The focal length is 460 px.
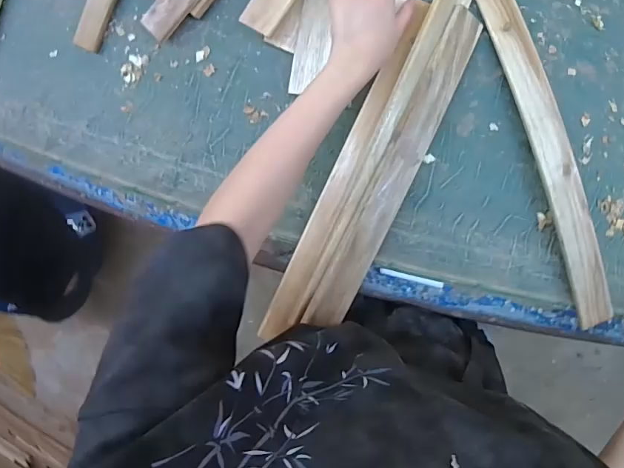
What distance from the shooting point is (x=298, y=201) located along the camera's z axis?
521mm

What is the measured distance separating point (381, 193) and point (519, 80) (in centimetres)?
19.9

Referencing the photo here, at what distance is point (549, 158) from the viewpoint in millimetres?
445

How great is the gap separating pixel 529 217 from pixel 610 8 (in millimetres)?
285

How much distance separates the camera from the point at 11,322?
1637 mm

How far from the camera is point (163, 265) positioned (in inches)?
11.41

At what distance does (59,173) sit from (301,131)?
1.439 ft

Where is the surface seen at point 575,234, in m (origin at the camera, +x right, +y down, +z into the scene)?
(0.292, 0.010, 0.448)

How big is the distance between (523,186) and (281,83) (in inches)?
12.20

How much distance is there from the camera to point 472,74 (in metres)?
0.473

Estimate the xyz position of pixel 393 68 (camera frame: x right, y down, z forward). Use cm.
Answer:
(8.5, -17.2, 44.8)

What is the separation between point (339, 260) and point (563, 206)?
0.255 metres

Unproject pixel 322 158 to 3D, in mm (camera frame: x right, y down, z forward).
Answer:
(11, -86, 512)

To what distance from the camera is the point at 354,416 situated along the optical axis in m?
0.220

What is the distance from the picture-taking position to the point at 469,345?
480 millimetres

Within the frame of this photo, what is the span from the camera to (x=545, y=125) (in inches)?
17.35

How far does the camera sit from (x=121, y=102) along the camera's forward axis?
0.542 metres
